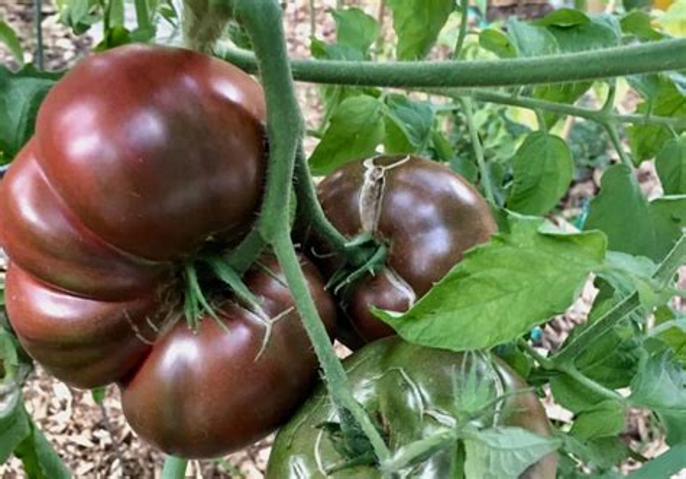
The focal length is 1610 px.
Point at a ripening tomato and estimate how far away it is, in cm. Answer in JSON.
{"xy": [405, 229], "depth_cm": 57.2}
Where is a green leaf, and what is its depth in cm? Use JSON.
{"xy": [501, 287], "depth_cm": 47.7}
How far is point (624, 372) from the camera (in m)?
0.57
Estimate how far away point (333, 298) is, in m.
0.57
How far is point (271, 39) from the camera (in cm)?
47.7
